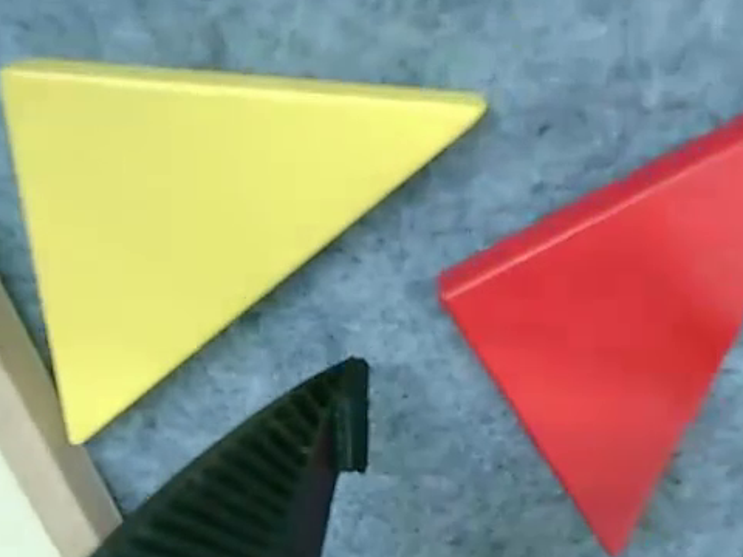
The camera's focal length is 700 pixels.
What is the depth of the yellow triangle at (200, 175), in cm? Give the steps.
True size ≈ 4.1 cm
Edge pixels: (109, 65), (283, 277)
Size in the image = sqrt((283 - 109)^2 + (277 - 65)^2) = 274 px
Depth = focal length * true size / size in the image = 700 * 4.1 / 274 = 10.5 cm
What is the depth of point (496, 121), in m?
0.11
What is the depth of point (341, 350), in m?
0.13
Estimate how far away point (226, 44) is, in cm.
10.6
